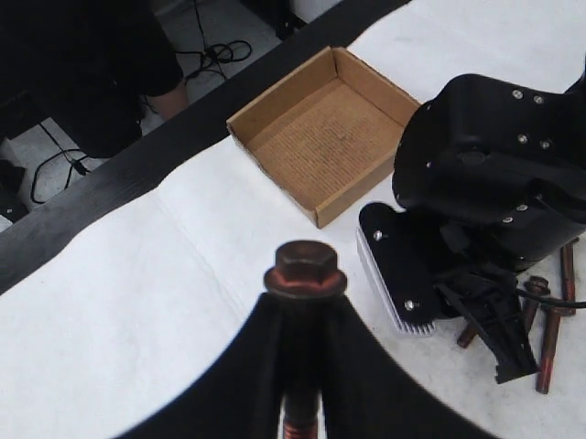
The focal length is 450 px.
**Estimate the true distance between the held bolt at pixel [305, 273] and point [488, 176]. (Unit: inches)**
5.4 in

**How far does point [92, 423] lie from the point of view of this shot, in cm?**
38.9 cm

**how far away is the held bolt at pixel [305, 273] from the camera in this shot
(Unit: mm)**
105 mm

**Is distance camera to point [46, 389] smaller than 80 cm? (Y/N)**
Y

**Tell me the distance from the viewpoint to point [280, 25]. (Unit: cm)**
160.9 cm

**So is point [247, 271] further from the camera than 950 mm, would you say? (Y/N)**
N

